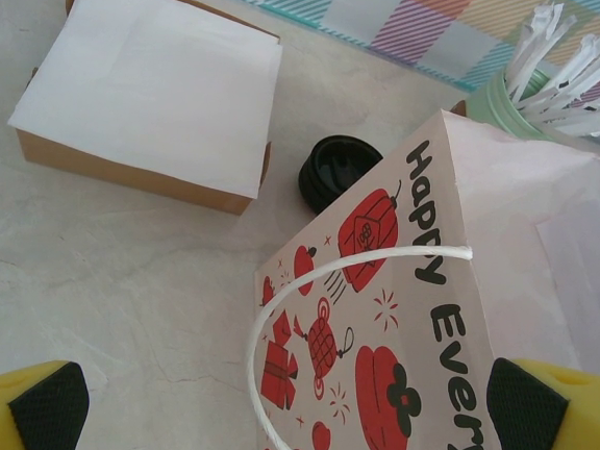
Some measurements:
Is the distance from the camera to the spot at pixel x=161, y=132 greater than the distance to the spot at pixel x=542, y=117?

No

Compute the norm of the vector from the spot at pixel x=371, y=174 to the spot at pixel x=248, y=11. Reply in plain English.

Just about 43.7 cm.

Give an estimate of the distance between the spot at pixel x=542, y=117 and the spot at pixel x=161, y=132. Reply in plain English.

About 36.8 cm.

